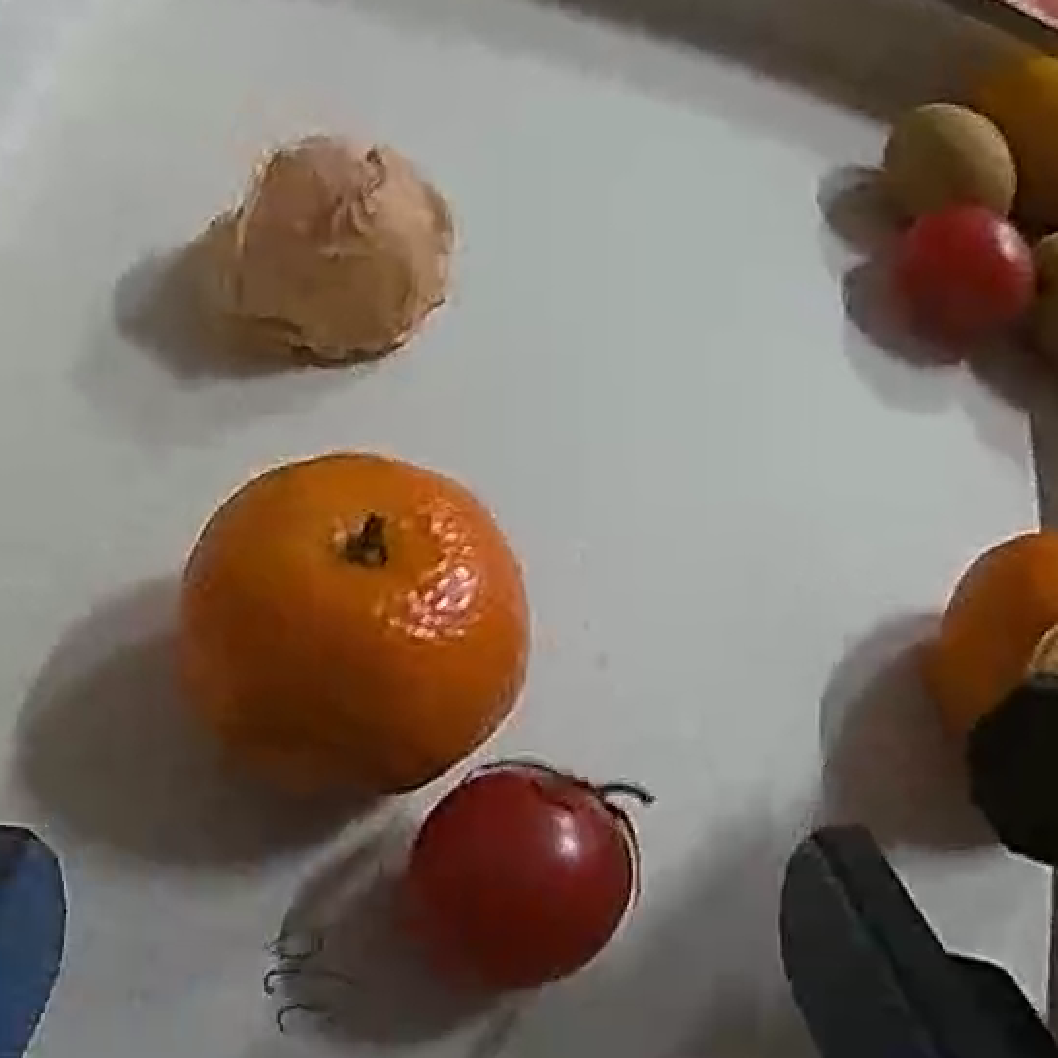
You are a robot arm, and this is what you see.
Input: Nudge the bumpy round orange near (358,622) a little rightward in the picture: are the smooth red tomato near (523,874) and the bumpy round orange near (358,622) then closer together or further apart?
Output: closer together
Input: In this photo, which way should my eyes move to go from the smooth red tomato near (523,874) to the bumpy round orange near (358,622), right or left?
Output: left
